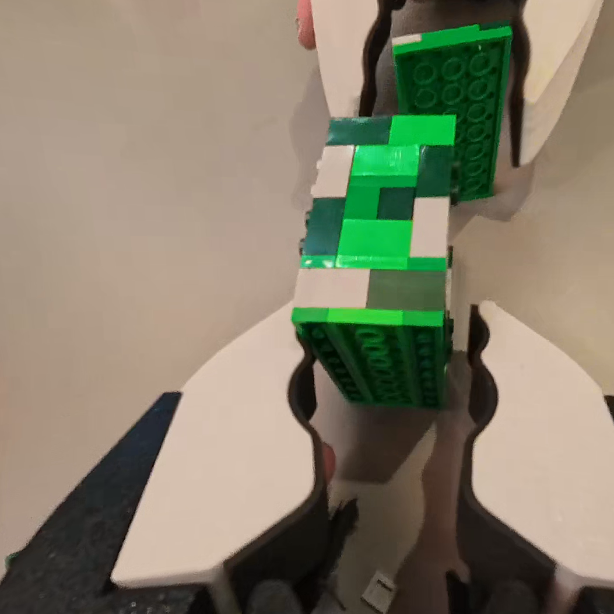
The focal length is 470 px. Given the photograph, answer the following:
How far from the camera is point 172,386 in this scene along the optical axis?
6.95 inches

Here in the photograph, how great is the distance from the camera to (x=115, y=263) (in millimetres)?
211

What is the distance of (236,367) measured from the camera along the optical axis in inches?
4.05

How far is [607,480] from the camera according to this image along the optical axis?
0.215 feet

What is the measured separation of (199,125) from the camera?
23.8 cm

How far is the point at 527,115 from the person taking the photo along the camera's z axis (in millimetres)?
145

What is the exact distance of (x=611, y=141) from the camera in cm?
17.3

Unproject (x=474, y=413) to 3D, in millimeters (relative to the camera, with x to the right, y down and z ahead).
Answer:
(39, 24, 99)

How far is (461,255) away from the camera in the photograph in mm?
168

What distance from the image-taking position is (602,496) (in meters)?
0.06
